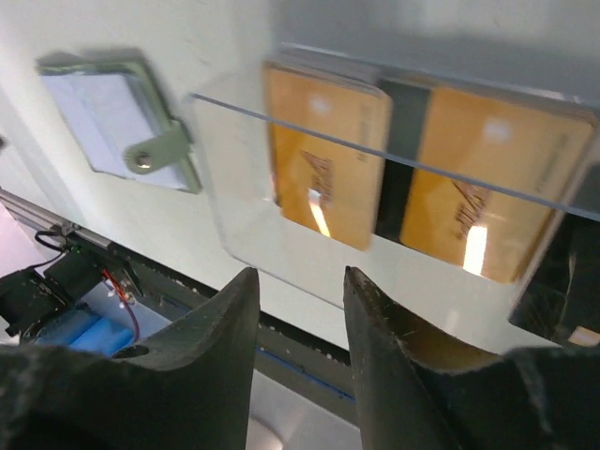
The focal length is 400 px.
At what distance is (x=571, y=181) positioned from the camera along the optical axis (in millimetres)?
150

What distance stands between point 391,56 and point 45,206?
61.2cm

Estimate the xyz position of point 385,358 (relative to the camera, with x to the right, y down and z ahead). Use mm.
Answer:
(16, 25, 76)

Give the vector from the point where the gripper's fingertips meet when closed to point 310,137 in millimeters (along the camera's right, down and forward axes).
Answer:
(4, -57, 33)

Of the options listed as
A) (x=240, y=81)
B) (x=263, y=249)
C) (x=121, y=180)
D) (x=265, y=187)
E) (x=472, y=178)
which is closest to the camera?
(x=472, y=178)

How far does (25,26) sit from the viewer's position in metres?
0.316

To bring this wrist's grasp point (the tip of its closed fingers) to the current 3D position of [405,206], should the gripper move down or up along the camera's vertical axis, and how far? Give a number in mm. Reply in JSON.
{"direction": "up", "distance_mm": 27}

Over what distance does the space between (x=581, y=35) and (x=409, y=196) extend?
0.285 ft

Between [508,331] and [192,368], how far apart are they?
218 mm

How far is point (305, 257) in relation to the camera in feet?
0.975

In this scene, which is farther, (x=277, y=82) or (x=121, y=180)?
(x=121, y=180)

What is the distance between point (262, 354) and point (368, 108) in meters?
0.365

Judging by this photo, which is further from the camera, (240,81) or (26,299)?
(26,299)

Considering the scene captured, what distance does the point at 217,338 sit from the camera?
8.1 cm

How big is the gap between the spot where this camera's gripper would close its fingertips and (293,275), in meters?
0.174

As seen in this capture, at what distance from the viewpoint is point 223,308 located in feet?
0.328

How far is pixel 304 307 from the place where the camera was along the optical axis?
1.138 feet

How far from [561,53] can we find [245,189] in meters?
0.202

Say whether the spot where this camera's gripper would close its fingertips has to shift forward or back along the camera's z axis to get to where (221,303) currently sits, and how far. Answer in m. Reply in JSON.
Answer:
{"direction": "back", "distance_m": 0.045}

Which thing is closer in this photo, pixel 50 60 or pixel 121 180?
pixel 50 60

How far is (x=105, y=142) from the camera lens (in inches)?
13.59

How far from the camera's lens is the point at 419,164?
173 millimetres

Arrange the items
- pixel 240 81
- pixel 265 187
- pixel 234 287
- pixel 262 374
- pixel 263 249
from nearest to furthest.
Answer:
1. pixel 234 287
2. pixel 240 81
3. pixel 265 187
4. pixel 263 249
5. pixel 262 374

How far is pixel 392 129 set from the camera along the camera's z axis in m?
0.174

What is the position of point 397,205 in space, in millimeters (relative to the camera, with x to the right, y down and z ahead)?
(47, -9, 197)

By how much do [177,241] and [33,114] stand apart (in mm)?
203

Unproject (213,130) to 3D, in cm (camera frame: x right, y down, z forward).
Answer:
(-5.7, -6.2, 26.5)
